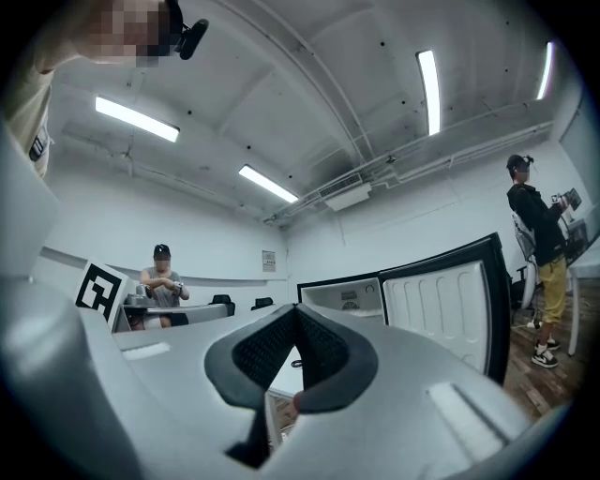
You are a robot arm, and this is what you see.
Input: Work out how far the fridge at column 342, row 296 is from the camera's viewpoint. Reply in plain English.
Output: The fridge at column 342, row 296 lies at roughly 75.9 centimeters from the camera.
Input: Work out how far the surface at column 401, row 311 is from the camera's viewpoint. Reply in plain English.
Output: The surface at column 401, row 311 lies at roughly 35.5 centimeters from the camera.
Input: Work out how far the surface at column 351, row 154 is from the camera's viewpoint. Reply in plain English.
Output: The surface at column 351, row 154 lies at roughly 229.5 centimeters from the camera.
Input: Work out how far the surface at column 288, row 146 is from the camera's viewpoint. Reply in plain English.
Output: The surface at column 288, row 146 lies at roughly 217.5 centimeters from the camera.
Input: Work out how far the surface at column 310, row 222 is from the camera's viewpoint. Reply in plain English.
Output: The surface at column 310, row 222 lies at roughly 376.1 centimeters from the camera.
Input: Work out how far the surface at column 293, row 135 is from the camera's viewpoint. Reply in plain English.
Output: The surface at column 293, row 135 lies at roughly 199.4 centimeters from the camera.
